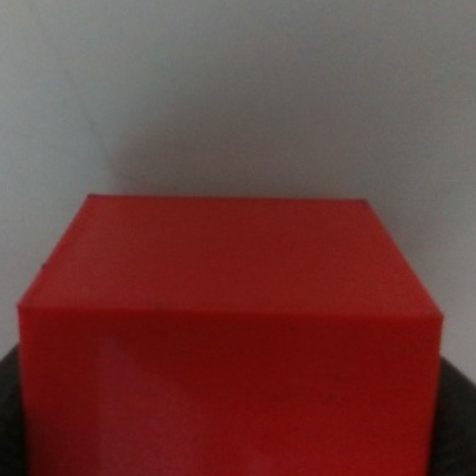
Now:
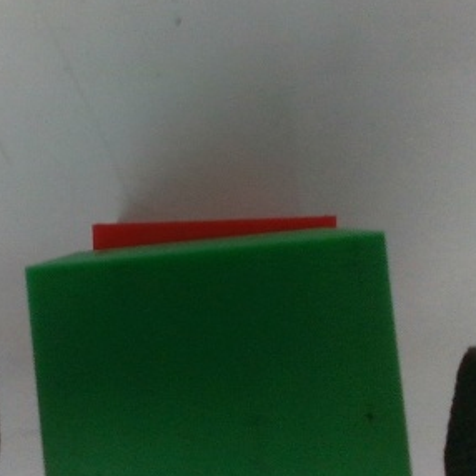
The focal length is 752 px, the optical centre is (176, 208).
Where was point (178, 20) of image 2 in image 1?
out of view
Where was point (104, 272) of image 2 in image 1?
moved
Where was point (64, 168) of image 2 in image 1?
[14, 119]
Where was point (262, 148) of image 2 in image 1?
[307, 88]
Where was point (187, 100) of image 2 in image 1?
[193, 14]
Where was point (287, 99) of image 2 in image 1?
[350, 9]
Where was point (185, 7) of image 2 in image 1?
out of view
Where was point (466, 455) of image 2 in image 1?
on the gripper
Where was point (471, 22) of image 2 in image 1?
out of view
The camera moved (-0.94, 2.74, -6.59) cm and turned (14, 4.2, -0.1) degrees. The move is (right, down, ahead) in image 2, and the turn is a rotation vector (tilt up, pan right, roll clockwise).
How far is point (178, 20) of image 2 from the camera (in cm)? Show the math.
In image 1: out of view, so can't triangulate
Depth ≈ 19.9 cm
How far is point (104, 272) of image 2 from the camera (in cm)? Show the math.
In image 1: it moved, so can't triangulate
Depth ≈ 11.3 cm
